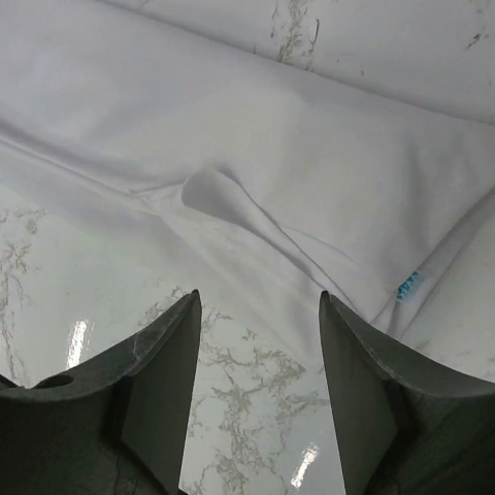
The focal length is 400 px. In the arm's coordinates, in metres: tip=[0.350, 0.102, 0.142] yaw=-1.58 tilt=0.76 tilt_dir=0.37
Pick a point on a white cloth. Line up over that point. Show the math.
White cloth: pixel (267, 183)
Going straight down, the gripper lands at: (325, 248)
Gap right in the image ≈ -0.041 m
Gap up in the image ≈ 0.044 m
Image right, in the arm's axes = (cos(yaw), sin(yaw)) = (cos(-1.58), sin(-1.58)) = (-0.009, -1.000)
Image up, in the arm's axes = (-sin(yaw), cos(yaw)) = (1.000, -0.009)
Move = gap right * image right + gap up * image up = -0.041 * (-0.009, -1.000) + 0.044 * (1.000, -0.009) = (0.044, 0.041) m
New position = tip + move = (0.350, 0.102) + (0.044, 0.041) = (0.394, 0.143) m
Distance to move = sqrt(0.044^2 + 0.041^2) = 0.060 m
Lined up to begin with (within 0.02 m)? 0.060 >= 0.02, so no
